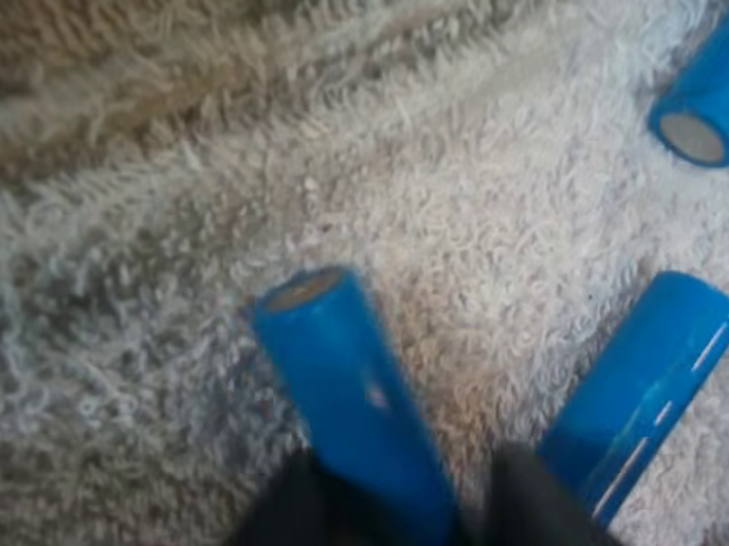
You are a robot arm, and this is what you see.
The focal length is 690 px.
| the point at (406, 231) distance from lens (m) | 0.118 |
| the point at (313, 472) distance from lens (m) | 0.087 |
| the point at (378, 369) distance from lens (m) | 0.097 |
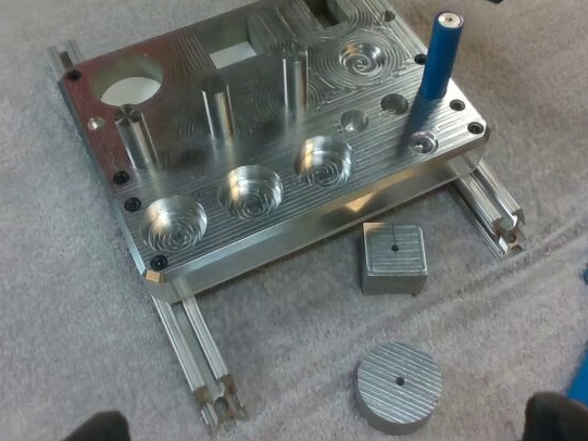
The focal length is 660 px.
| the point at (88, 328) distance from lens (m) | 0.430 |
| the point at (146, 222) distance from lens (m) | 0.406 |
| the point at (414, 222) distance from lens (m) | 0.469 |
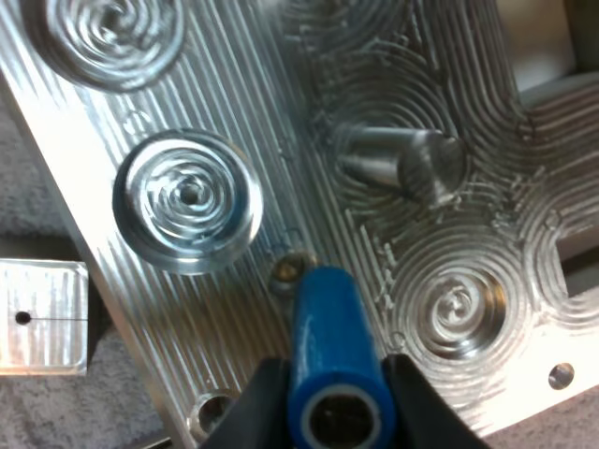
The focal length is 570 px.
| the point at (564, 270) distance from lens (m) | 0.197 |
| the point at (439, 313) distance from lens (m) | 0.183 |
| the point at (7, 227) distance from lens (m) | 0.202 |
